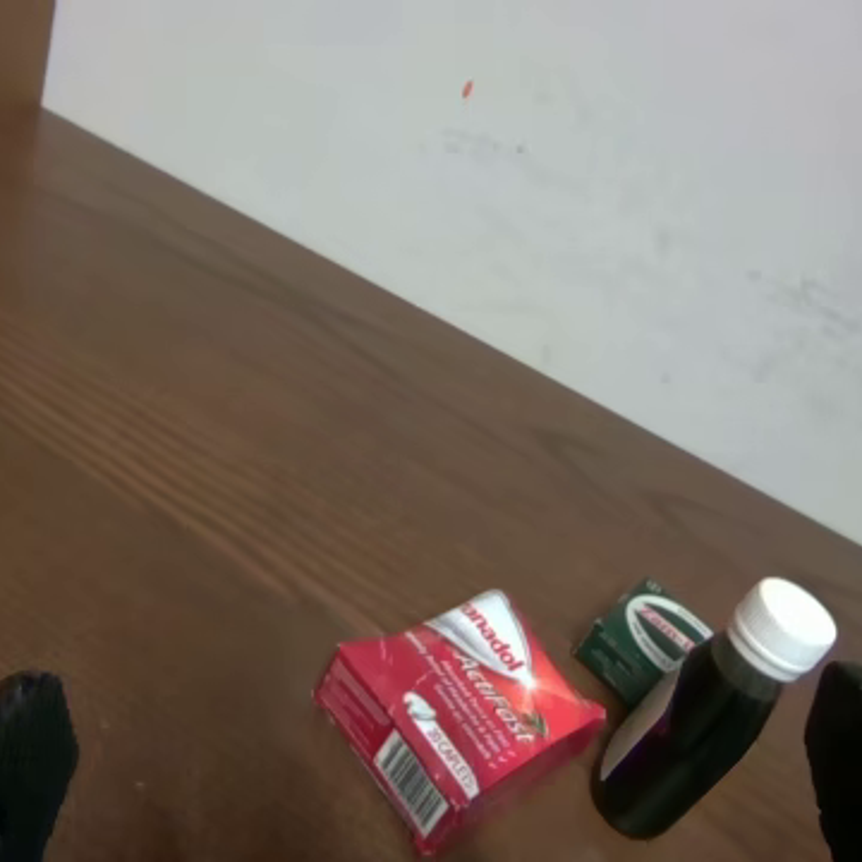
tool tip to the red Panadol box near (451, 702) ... 186 mm
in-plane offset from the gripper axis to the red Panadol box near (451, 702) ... Right: 11 mm and down: 131 mm
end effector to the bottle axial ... 130 mm
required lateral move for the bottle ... Right
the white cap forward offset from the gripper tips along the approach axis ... 132 mm
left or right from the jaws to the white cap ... Right
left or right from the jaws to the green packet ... Right
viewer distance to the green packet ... 360 mm
